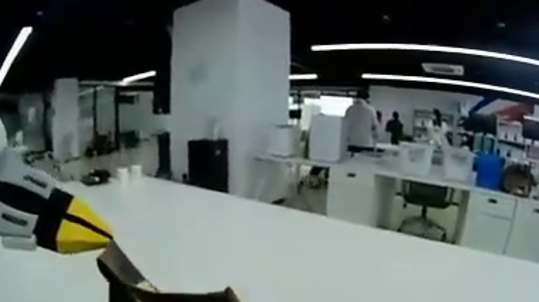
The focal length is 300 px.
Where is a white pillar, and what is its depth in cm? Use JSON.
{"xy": [229, 37], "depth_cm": 278.3}
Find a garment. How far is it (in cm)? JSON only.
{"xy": [360, 120], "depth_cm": 403.0}
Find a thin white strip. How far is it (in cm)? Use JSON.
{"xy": [436, 79], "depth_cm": 524.7}
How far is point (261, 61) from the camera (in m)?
3.076
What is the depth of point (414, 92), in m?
5.723
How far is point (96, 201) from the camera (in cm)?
122.7
